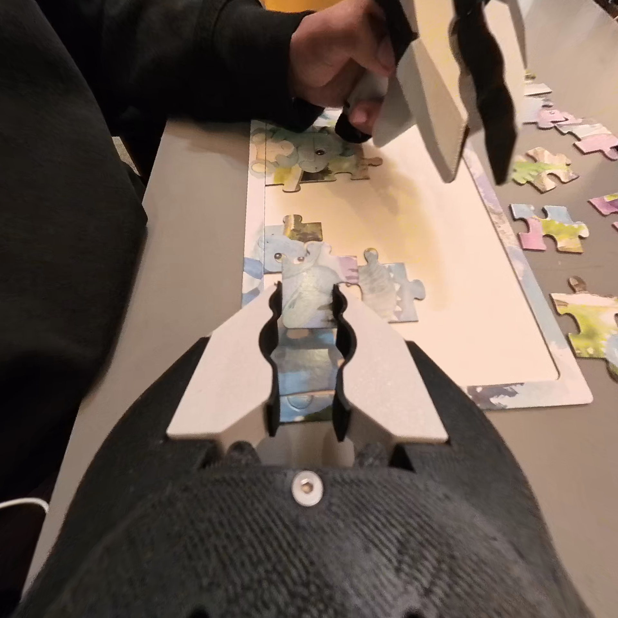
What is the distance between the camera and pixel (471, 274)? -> 19.4 cm or so.
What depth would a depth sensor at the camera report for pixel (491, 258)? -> 20.0 cm from the camera.
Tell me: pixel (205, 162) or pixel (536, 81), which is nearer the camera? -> Looks like pixel (205, 162).
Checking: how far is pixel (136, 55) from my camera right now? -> The camera is 24.2 cm from pixel (136, 55).
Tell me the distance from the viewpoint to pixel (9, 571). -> 13.2 cm from the camera.
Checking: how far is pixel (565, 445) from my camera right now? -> Approximately 14.8 cm.
